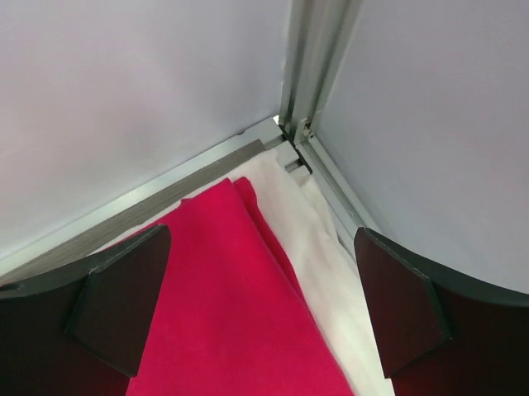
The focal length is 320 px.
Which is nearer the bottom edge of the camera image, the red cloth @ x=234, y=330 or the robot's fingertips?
the red cloth @ x=234, y=330
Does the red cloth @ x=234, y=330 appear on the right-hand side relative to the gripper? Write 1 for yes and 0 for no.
0
